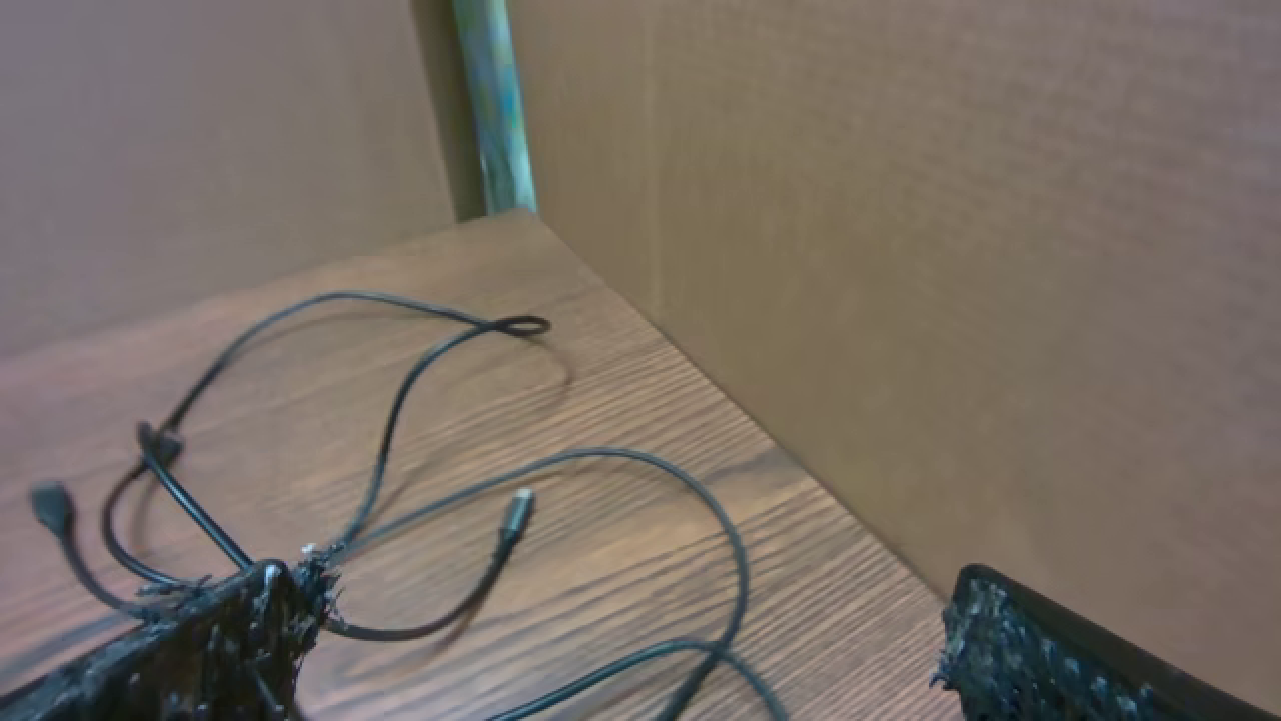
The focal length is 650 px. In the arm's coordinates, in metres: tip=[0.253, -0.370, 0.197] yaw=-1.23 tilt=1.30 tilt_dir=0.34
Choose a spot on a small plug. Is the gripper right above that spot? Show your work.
Small plug: at (51, 499)
Where the gripper would land: below the picture
Gap right in the picture ≈ -0.335 m
Gap up in the picture ≈ 0.178 m
Picture right, in the arm's axes = (cos(yaw), sin(yaw)) = (cos(-1.23), sin(-1.23)) = (0.334, -0.942)
Picture up, in the arm's axes = (-sin(yaw), cos(yaw)) = (0.942, 0.334)
Move = gap right · picture right + gap up · picture up = -0.335 · (0.334, -0.942) + 0.178 · (0.942, 0.334) = (0.056, 0.375) m
Goal = tip + move = (0.253, -0.370) + (0.056, 0.375) = (0.309, 0.005) m
Length of the move = √(0.056² + 0.375²) = 0.379 m
Lined up (within 0.02 m)? 0.379 ≥ 0.02, so no
